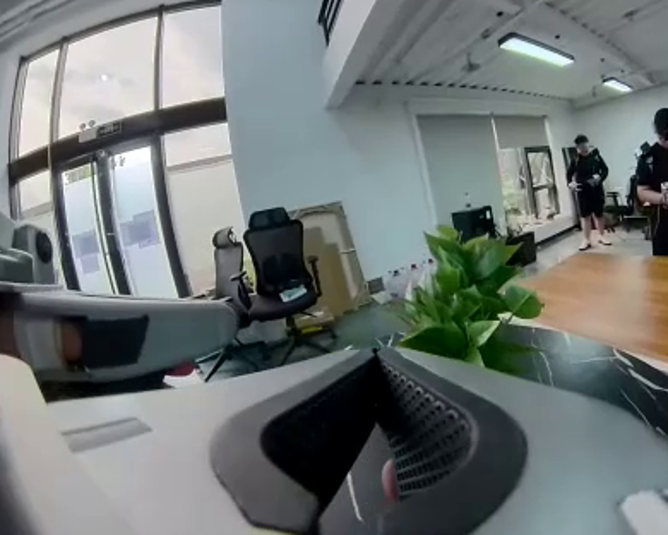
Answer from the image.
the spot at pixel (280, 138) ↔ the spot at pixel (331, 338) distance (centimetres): 218
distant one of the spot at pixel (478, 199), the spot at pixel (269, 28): spot at pixel (478, 199)
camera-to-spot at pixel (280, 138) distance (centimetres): 271
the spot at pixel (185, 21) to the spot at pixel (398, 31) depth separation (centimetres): 69
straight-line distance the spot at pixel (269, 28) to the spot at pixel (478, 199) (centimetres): 378
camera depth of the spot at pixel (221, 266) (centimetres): 226
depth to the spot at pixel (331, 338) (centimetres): 234
